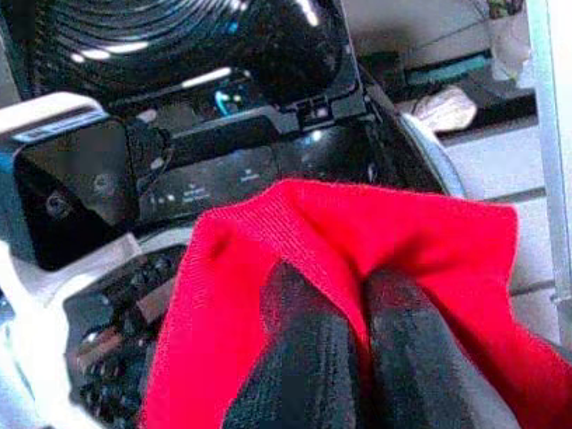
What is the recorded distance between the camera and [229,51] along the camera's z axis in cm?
70.4

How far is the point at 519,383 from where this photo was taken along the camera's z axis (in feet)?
0.290

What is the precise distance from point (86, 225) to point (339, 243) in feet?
0.361

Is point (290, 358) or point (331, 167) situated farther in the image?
point (331, 167)

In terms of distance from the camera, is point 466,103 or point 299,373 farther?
point 466,103

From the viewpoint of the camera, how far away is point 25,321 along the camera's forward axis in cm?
17.1

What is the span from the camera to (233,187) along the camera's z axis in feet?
2.517

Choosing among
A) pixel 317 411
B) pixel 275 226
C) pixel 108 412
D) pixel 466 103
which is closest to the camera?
pixel 317 411

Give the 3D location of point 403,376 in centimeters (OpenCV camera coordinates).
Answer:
(1.4, 1.9, 6.5)

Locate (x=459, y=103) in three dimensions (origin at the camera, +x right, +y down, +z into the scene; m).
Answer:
(0.346, -0.222, 1.131)

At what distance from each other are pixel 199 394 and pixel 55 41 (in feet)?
2.356

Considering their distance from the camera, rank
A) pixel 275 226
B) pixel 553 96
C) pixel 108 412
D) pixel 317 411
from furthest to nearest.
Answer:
pixel 553 96, pixel 108 412, pixel 275 226, pixel 317 411

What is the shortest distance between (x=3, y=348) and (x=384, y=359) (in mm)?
198

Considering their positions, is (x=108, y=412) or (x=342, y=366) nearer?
(x=342, y=366)

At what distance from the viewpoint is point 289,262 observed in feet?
0.293

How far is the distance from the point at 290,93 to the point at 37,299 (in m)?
0.604

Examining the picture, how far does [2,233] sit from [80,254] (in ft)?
0.074

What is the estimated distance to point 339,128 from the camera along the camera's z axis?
0.745 metres

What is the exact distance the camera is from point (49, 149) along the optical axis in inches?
6.27

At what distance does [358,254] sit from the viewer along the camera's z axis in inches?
3.55

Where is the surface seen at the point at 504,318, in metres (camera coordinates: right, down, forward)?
(0.035, 0.017, 0.089)

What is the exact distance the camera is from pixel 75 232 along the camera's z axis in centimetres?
17.2

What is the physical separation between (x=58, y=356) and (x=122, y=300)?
2.6 centimetres
